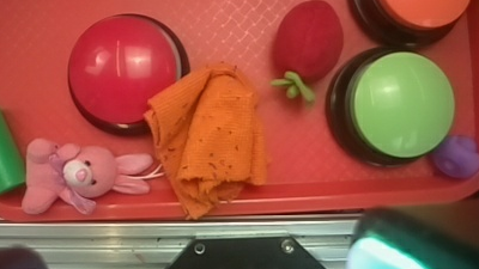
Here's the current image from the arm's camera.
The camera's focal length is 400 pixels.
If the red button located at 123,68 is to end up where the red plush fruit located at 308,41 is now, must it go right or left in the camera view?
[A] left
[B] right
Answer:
[B]
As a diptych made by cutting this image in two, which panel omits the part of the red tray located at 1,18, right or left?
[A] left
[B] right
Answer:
[B]
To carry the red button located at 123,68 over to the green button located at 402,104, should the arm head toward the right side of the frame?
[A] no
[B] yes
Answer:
[B]
